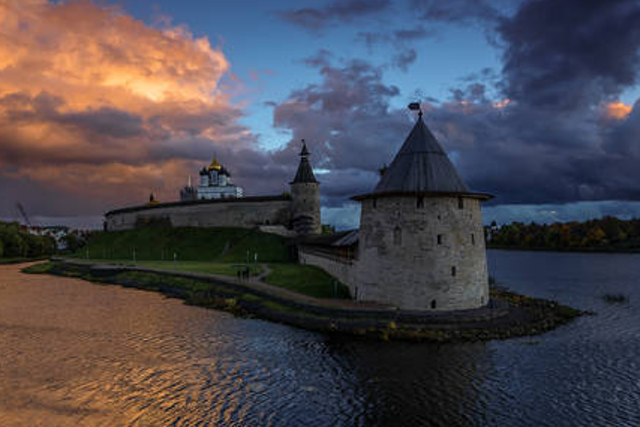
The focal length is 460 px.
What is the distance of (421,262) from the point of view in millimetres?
28226

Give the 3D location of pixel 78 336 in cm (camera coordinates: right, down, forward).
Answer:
(-1376, 704, 2464)

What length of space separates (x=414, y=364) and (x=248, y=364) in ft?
24.1

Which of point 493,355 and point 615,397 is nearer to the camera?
point 615,397

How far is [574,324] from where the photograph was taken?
2932 cm

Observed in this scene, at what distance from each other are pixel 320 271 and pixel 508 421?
29.7 metres

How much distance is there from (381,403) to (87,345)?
16128mm

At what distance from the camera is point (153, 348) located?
873 inches

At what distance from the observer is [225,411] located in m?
14.1

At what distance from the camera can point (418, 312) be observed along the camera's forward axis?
2762 centimetres

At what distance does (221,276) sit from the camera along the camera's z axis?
41964mm

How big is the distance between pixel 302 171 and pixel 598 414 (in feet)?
175

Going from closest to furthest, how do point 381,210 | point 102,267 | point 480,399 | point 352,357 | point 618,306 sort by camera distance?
1. point 480,399
2. point 352,357
3. point 381,210
4. point 618,306
5. point 102,267

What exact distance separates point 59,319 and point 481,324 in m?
27.2

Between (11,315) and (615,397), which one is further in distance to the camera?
(11,315)

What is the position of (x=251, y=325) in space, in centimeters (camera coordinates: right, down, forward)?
(-435, 711, 2776)

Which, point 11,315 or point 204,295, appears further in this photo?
point 204,295

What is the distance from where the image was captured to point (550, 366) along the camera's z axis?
19.9 m

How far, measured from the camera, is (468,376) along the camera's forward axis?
714 inches

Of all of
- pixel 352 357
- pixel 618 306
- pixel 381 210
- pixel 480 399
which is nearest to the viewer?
pixel 480 399

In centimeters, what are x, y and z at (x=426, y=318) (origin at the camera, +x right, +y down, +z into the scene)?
(618, 630, 2678)

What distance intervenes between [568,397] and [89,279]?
5291 cm

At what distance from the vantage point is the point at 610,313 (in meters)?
33.5
